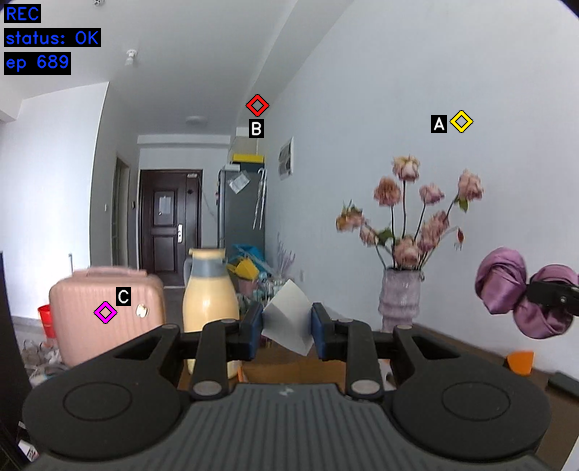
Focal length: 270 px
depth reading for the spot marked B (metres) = 3.0
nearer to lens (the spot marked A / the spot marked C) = spot marked C
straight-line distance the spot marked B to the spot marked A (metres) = 2.7
